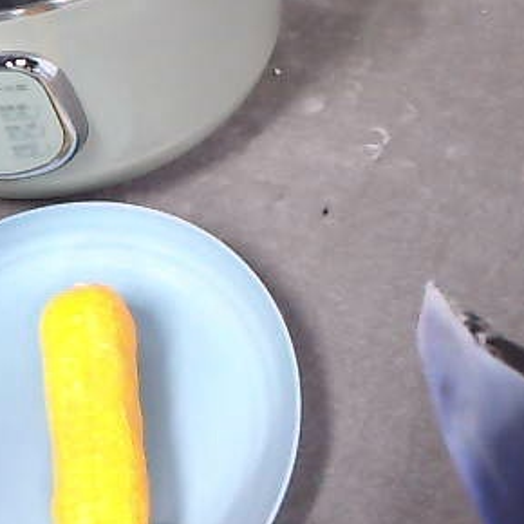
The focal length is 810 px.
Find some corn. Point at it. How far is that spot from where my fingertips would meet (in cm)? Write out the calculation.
Where the fingertips would meet: pixel (145, 324), depth ~ 13.4 cm
Corn: pixel (102, 503), depth ~ 29.7 cm
Forward = object depth - fingertip depth = 29.7 - 13.4 = 16.3 cm
Right of the fingertips ~ -1.6 cm
Down from the fingertips ~ 9.6 cm
Total distance = sqrt(forward**2 + right**2 + down**2) = sqrt(16.3**2 + (-1.6)**2 + 9.6**2) = 19.0 cm
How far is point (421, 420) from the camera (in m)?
0.329
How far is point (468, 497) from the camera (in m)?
0.307
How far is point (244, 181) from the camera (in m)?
0.424
